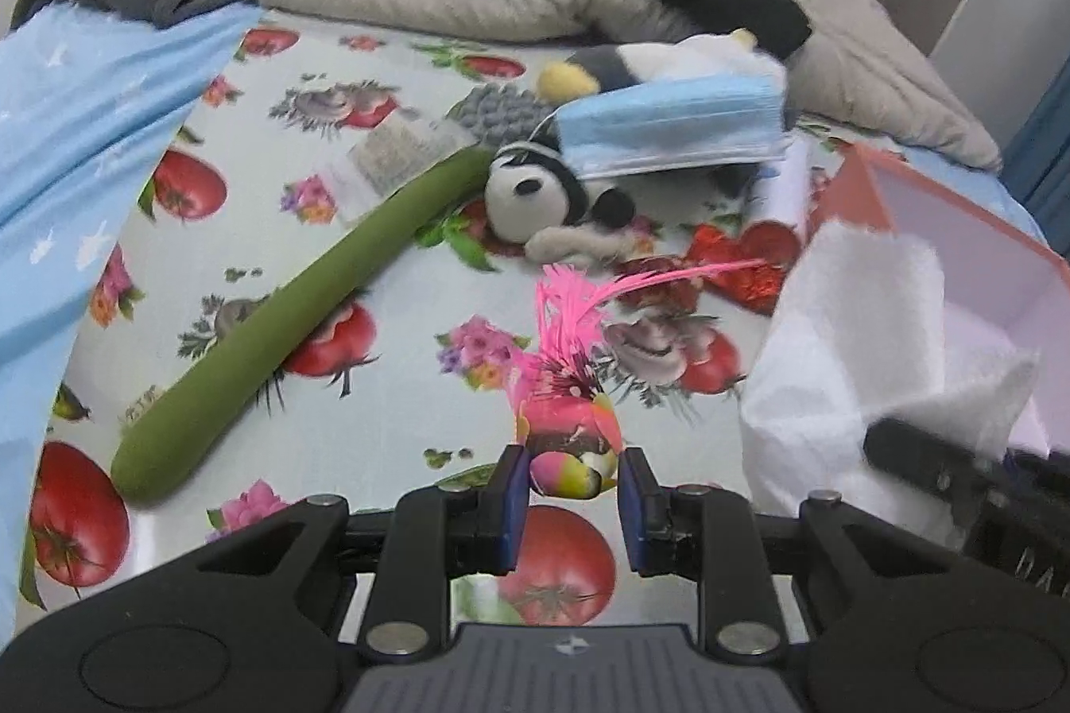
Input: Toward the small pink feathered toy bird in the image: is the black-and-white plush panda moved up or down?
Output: Down
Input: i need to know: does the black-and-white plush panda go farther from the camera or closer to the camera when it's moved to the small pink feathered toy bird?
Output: Closer
